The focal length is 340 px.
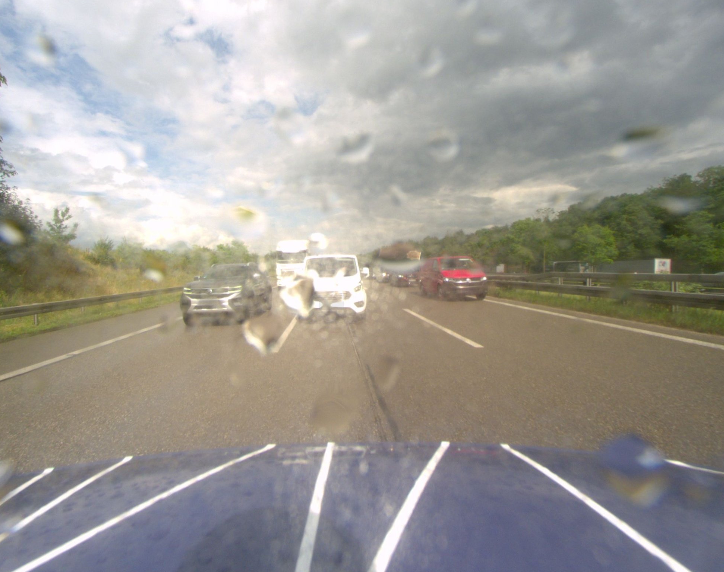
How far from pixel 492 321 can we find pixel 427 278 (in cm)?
663

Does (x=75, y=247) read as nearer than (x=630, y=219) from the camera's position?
Yes

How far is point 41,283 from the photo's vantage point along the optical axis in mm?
14435

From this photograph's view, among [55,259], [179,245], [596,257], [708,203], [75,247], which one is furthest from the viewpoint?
[708,203]

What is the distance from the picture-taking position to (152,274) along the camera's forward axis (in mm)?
29735

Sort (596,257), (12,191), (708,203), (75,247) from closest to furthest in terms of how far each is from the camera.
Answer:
(12,191), (75,247), (596,257), (708,203)

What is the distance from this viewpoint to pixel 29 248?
47.4 feet

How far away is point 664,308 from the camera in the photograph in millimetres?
8564

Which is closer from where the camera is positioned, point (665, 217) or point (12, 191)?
point (12, 191)

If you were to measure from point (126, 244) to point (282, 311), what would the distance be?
2516cm

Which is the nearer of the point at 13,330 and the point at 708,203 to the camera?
the point at 13,330

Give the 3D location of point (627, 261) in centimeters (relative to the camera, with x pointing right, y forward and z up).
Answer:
(4840, 6719, 465)

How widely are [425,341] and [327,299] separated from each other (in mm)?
2765

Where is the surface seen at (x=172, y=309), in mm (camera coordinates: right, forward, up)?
(-8670, 14662, -1075)

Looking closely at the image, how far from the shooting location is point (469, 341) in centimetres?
767

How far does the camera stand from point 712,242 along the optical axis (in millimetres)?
37355

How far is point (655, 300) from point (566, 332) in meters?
2.41

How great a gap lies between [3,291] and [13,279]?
172cm

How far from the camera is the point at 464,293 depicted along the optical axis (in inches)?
562

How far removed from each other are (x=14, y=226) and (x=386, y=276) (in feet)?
84.9

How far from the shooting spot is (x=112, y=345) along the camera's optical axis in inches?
297

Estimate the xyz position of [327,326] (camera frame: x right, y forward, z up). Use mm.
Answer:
(-1015, 9475, -1127)

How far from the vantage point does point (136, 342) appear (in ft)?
25.8
